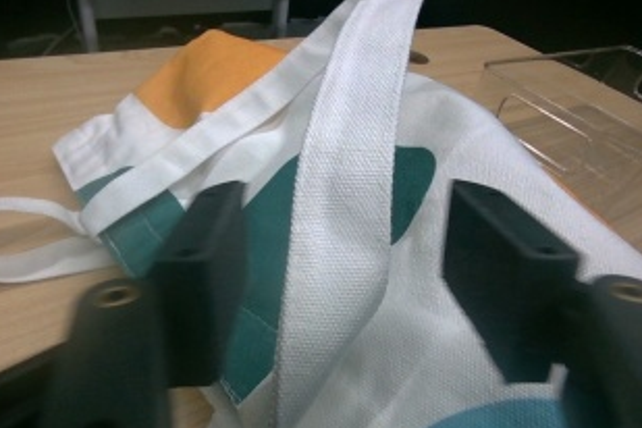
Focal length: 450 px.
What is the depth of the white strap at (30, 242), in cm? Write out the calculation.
Actual span ≈ 4.7 cm
Endpoints: (30, 200), (30, 279)
Apparent span = 279 - 200 = 79 px
Distance = focal length × actual span / apparent span = 450 × 4.7 / 79 = 26.8 cm
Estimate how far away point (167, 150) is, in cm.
25.4
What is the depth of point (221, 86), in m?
0.291
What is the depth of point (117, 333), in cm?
6.4
